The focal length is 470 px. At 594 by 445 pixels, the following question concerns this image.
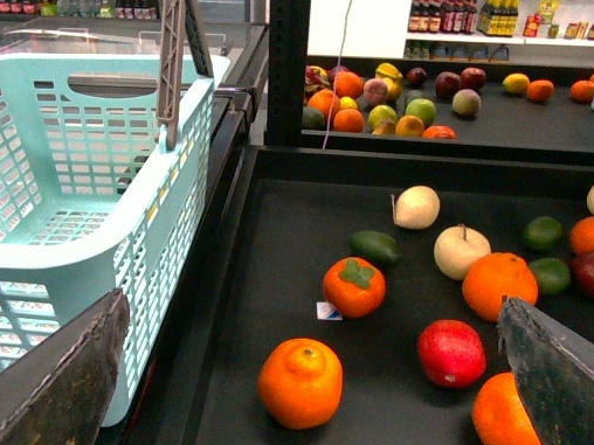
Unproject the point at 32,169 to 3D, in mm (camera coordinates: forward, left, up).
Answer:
(553, 326, 65)

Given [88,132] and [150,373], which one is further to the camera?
[88,132]

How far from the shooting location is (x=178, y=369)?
1.627ft

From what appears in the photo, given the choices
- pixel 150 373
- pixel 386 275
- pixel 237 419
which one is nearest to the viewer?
pixel 150 373

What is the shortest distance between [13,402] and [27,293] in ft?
0.620

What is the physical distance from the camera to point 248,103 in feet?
3.113

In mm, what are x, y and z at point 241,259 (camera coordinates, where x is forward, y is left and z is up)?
(758, 91, -61)

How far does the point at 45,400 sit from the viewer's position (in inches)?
2.68

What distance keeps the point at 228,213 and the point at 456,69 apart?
4.044ft

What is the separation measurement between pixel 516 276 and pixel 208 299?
1.360 feet

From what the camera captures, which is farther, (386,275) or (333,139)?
(333,139)

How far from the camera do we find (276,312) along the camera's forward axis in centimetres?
66.5

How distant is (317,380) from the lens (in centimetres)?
49.1

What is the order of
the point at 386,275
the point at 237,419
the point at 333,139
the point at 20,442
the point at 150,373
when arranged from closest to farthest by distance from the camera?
the point at 20,442 → the point at 150,373 → the point at 237,419 → the point at 386,275 → the point at 333,139

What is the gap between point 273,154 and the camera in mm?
961

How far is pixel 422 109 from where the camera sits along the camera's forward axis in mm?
1278

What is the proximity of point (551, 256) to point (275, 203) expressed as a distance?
0.496m

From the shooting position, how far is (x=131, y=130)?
0.542 meters

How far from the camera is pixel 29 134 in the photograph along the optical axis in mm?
538

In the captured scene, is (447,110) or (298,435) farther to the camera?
(447,110)

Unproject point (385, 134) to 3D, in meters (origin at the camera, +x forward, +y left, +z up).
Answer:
(1.121, -0.209, 0.210)

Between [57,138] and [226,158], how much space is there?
262 millimetres
